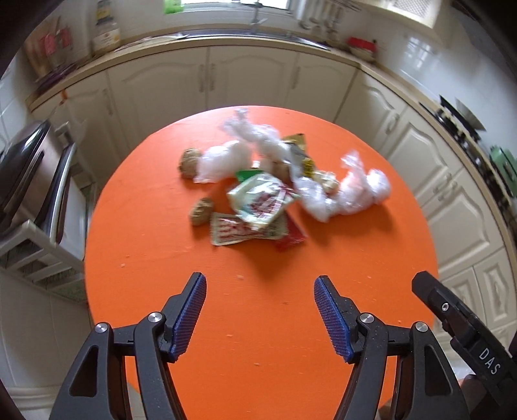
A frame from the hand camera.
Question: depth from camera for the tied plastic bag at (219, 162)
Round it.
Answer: approximately 0.25 m

